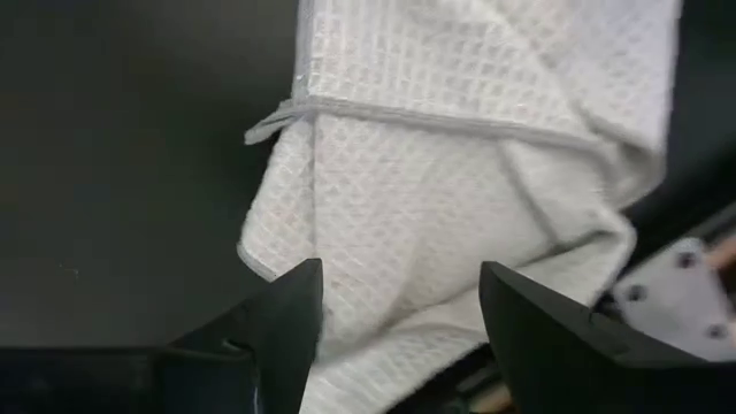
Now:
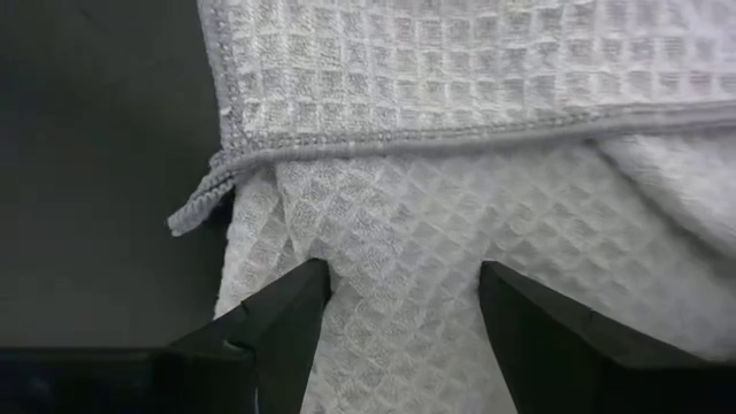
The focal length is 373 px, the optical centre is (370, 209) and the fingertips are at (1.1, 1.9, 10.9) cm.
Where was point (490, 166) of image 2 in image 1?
[438, 140]
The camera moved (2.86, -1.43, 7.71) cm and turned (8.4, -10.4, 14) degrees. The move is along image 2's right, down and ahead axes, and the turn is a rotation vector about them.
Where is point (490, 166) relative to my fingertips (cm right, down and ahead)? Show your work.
Same point in image 1: (438, 140)
Lens distortion: small
Corrected for the turn = (438, 140) rotated by (-8.4, 10.4, -14) degrees = (495, 170)
Parallax in x = 495 - 490 = 5 px, too small to triangulate
Estimated depth ≈ 10.5 cm
Right of the camera = (x - centre x) × depth / focal length = (490 - 370) × 10.5 / 373 = 3.4 cm
Down from the camera = (y - centre y) × depth / focal length = (166 - 209) × 10.5 / 373 = -1.2 cm
Offset = (right, down, depth) - fingertips = (3.4, -1.2, 10.5) - (1.1, 1.9, 10.9) = (2.3, -3.1, -0.4) cm
Would the fingertips close on that exact spot? no
